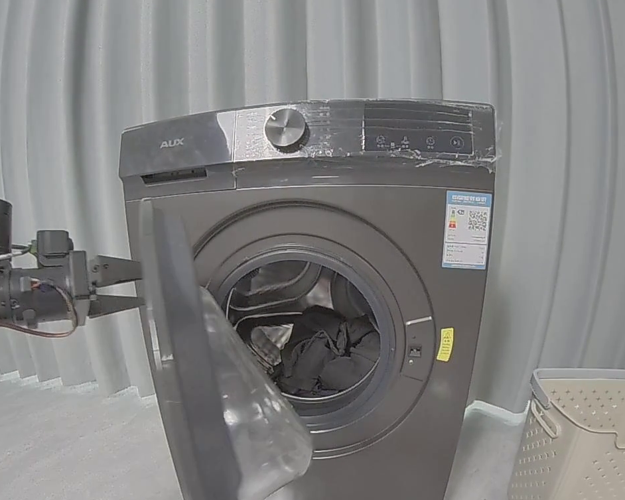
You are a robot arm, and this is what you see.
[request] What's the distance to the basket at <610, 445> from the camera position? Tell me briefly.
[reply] Maybe 16.6 inches.
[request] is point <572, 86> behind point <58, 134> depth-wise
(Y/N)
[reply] N.
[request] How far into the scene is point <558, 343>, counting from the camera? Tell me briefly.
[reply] That's 39.3 inches.
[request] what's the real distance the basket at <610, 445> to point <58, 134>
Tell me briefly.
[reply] 69.1 inches
